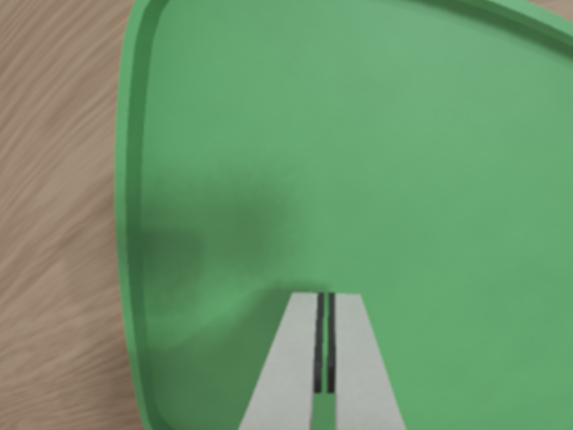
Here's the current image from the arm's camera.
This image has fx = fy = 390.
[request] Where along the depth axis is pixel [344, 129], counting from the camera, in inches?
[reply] Looks like 4.1 in.
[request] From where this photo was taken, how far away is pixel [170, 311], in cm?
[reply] 13.7 cm.
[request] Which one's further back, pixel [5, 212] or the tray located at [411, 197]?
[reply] Pixel [5, 212] is further.
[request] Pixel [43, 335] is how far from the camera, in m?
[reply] I'd say 0.159 m.
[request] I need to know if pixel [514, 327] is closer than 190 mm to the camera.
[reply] Yes
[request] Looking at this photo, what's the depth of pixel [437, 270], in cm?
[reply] The depth is 11.8 cm.
